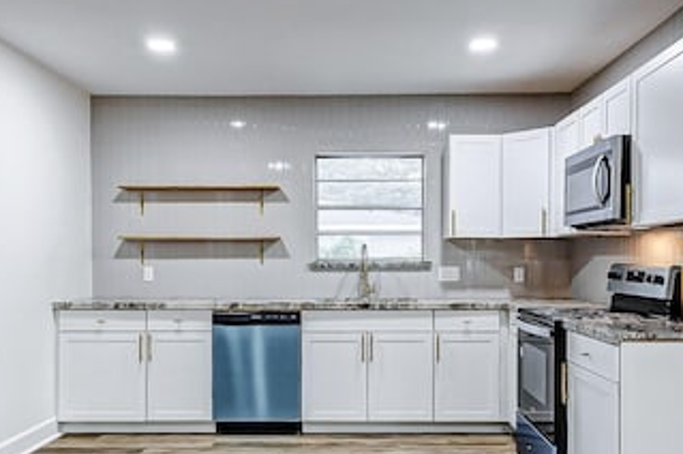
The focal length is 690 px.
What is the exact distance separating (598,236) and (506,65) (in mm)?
1277

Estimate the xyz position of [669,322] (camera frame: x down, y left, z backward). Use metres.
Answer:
(0.44, -1.49, -3.04)

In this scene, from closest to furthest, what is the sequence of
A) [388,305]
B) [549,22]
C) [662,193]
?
[662,193] → [549,22] → [388,305]

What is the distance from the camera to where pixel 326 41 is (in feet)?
13.1

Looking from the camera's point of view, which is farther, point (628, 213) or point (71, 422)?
point (71, 422)

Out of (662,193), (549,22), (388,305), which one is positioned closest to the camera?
(662,193)

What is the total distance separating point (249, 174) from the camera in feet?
17.5

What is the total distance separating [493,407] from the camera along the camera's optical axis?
4552 mm

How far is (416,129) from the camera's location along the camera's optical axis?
5.25 meters

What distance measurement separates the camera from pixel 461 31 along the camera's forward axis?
3.79 m

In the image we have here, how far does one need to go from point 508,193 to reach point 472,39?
124 centimetres

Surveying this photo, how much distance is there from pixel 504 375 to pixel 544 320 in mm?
1227

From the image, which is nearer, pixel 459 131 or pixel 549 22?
pixel 549 22

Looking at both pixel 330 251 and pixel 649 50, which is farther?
pixel 330 251

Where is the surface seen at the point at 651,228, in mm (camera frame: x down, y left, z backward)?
(9, -1556, -3377)

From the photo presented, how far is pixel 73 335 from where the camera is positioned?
470 centimetres

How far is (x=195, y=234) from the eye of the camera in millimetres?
5330

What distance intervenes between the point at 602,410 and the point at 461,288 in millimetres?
2402

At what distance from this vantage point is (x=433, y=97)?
17.2ft

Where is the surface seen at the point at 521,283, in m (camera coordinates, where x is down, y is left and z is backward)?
(0.44, -1.37, -5.12)

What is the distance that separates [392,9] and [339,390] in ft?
8.21

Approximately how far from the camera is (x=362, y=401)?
4619 millimetres

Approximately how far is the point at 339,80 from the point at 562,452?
9.37ft
